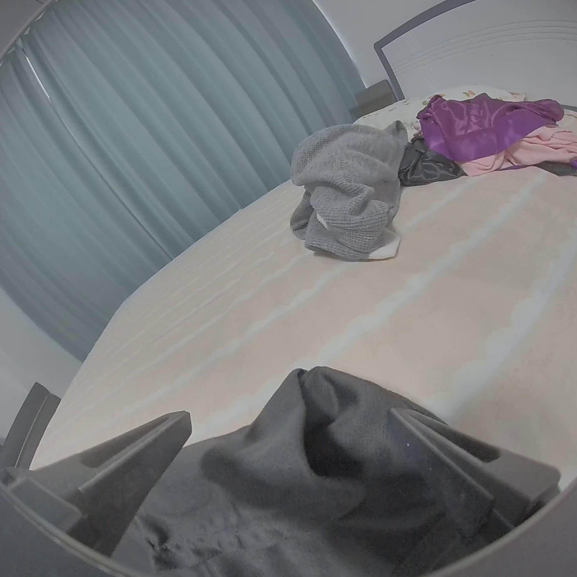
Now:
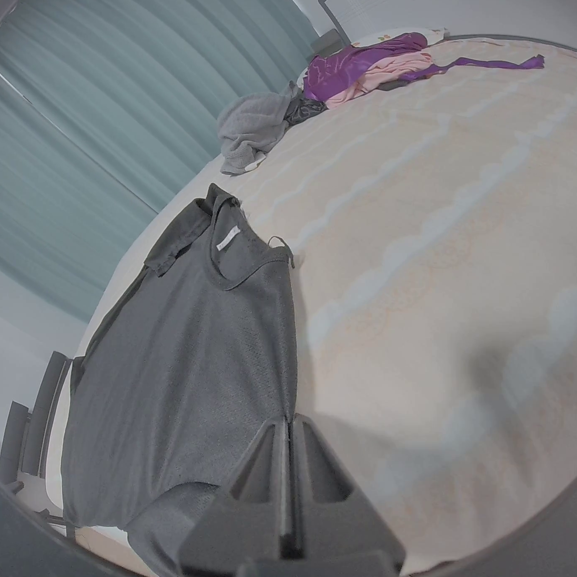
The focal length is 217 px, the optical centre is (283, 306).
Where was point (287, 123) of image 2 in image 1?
[400, 181]
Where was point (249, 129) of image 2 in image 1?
[368, 179]
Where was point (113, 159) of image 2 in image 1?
[129, 188]
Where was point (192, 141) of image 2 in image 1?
[219, 182]
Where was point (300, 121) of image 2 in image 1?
[423, 183]
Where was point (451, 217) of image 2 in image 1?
out of view
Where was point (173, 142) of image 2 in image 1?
[198, 180]
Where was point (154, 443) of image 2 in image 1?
out of view
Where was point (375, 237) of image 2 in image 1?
out of view
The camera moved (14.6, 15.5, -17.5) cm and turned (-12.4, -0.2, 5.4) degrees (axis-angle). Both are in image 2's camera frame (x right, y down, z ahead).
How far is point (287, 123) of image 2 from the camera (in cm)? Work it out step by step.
Same point in image 1: (400, 181)
Lens distortion: too large to triangulate
Estimated depth ~ 40.4 cm
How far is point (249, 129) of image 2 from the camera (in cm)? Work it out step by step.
Same point in image 1: (368, 179)
Lens distortion: too large to triangulate
Estimated depth ~ 34.8 cm
